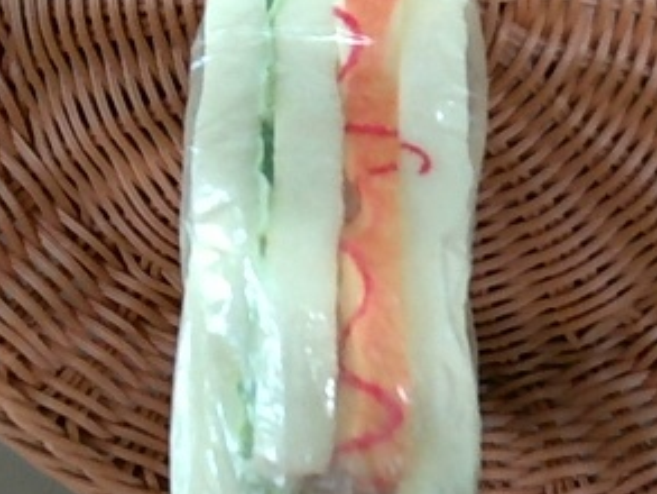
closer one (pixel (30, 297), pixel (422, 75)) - Pixel (422, 75)
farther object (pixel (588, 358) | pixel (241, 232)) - Pixel (588, 358)
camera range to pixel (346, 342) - 145 mm
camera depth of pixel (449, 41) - 152 mm
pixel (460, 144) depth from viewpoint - 149 mm
